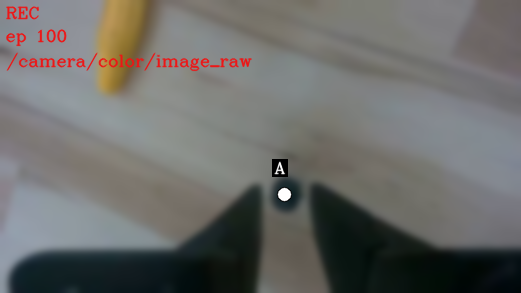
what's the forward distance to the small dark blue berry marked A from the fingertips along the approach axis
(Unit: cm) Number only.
1.0

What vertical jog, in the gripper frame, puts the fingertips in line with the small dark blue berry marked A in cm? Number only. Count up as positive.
-0.6

